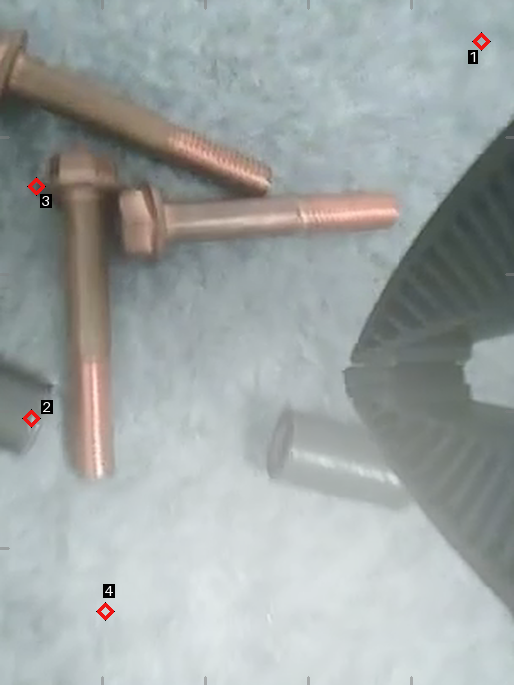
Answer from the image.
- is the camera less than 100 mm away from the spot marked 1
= nope
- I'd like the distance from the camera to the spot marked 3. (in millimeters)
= 180
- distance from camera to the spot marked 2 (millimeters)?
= 161
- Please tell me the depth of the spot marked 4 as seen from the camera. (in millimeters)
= 177
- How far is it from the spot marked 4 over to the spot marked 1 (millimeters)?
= 184
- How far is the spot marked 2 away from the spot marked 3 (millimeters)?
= 57
